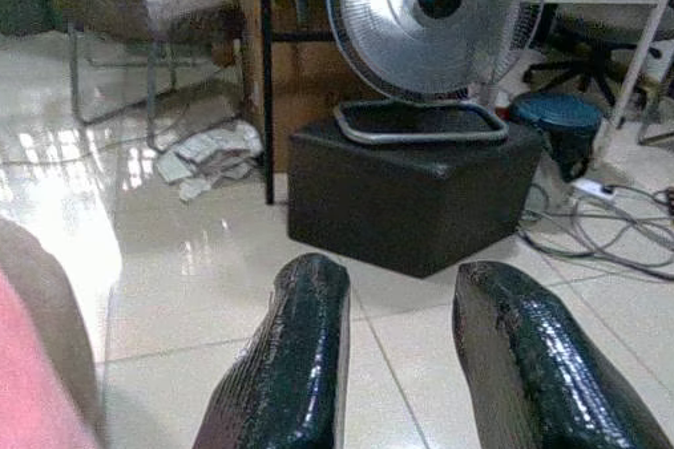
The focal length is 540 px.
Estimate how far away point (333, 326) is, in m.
0.074
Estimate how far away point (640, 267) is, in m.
1.352
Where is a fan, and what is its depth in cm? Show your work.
Location: (435, 3)
Opposite edges: (334, 33), (533, 33)
Span in pixels = 533 − 334 = 199 px
Real span ≈ 41.3 cm
Distance = focal length × real span / span in pixels = 540 × 41.3 / 199 = 112.1 cm
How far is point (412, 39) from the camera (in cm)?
109.5
